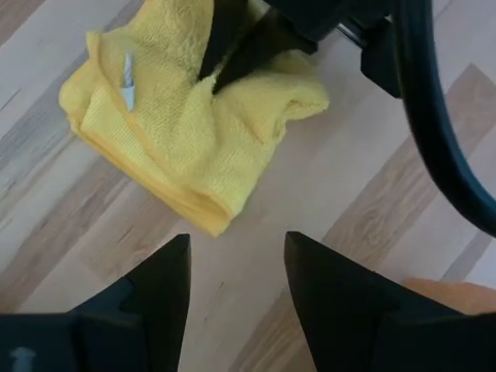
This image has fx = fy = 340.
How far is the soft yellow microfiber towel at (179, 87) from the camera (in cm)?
23.4
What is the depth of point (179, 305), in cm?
8.3
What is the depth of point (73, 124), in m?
0.231
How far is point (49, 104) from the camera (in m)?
0.235
